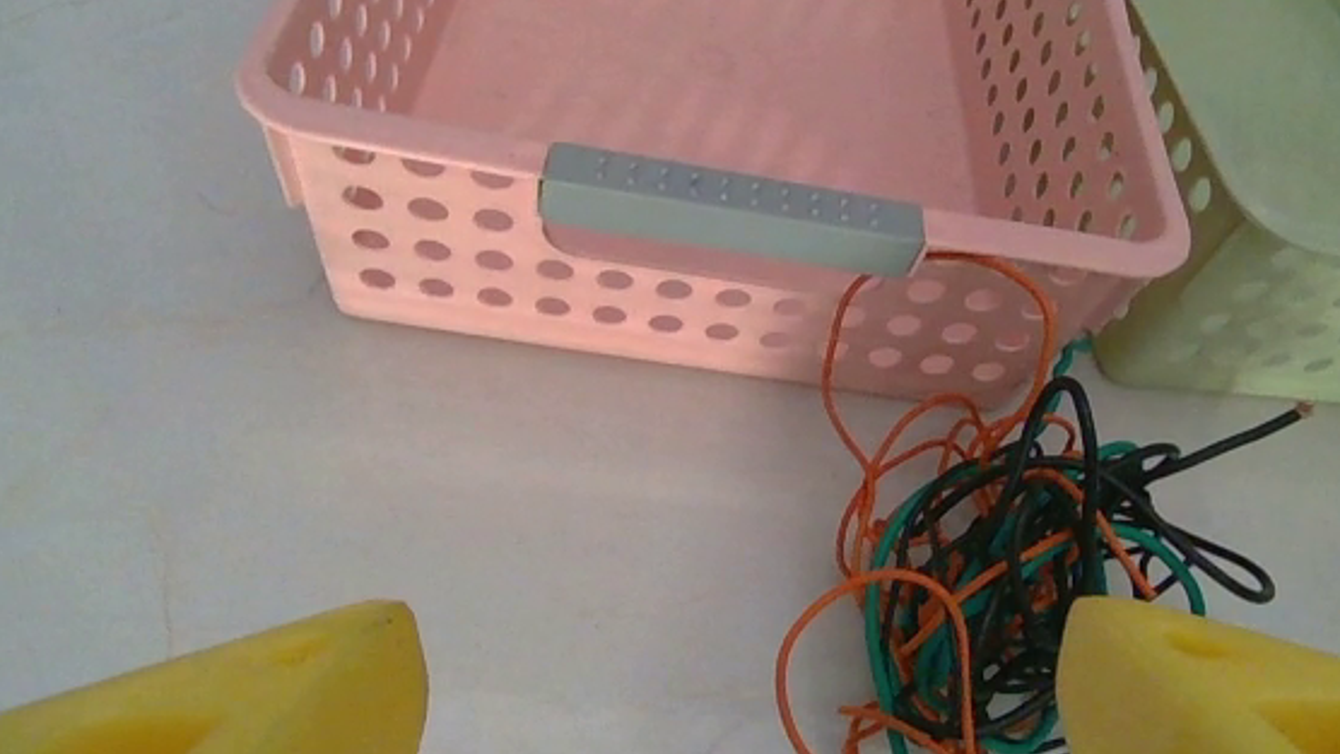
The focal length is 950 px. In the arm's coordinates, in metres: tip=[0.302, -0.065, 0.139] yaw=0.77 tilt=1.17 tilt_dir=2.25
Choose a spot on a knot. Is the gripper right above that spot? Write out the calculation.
Knot: pixel (1015, 586)
Where the gripper would land: below the picture
Offset right in the picture: about 0.071 m
Offset up in the picture: about 0.045 m
Picture right, in the arm's axes = (cos(yaw), sin(yaw)) = (cos(0.77), sin(0.77)) = (0.718, 0.696)
Picture up, in the arm's axes = (-sin(yaw), cos(yaw)) = (-0.696, 0.718)
Move = offset right * picture right + offset up * picture up = 0.071 * (0.718, 0.696) + 0.045 * (-0.696, 0.718) = (0.020, 0.082) m
Goal = tip + move = (0.302, -0.065) + (0.020, 0.082) = (0.322, 0.017) m
Length of the move = sqrt(0.020^2 + 0.082^2) = 0.084 m
Lined up (within 0.02 m)? 0.084 >= 0.02, so no
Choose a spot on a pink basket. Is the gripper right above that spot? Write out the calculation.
Pink basket: pixel (726, 34)
Where the gripper would land: below the picture
Offset right in the picture: about 0.019 m
Offset up in the picture: about 0.271 m
Picture right, in the arm's axes = (cos(yaw), sin(yaw)) = (cos(0.77), sin(0.77)) = (0.718, 0.696)
Picture up, in the arm's axes = (-sin(yaw), cos(yaw)) = (-0.696, 0.718)
Move = offset right * picture right + offset up * picture up = 0.019 * (0.718, 0.696) + 0.271 * (-0.696, 0.718) = (-0.175, 0.208) m
Goal = tip + move = (0.302, -0.065) + (-0.175, 0.208) = (0.127, 0.143) m
Length of the move = sqrt((-0.175)^2 + 0.208^2) = 0.272 m
Lined up (within 0.02 m)? 0.272 >= 0.02, so no
